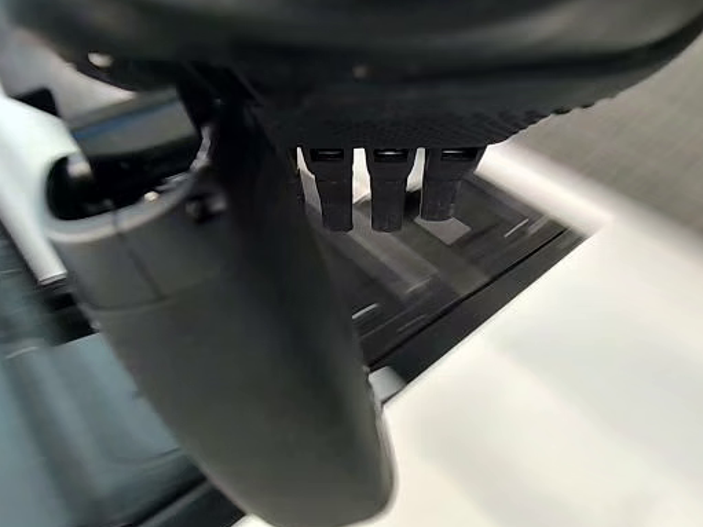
Q1. Work out how far the point at (44,489) is from the camera's viewpoint. Reply in plain English.
A1. 5.6 in, roughly.

Q2. Which is at less depth: the point at (593,425) or the point at (391,141)? Reply in plain English.
A2. The nearer one is the point at (391,141).

Q3. What is the Euclidean distance between the point at (220,480) and the point at (44,489)? Reply in plain English.
A3. Around 4.4 in.

Q4. How far is the point at (391,141) to the point at (402,363)? Reply in plain English.
A4. Just about 6.2 in.

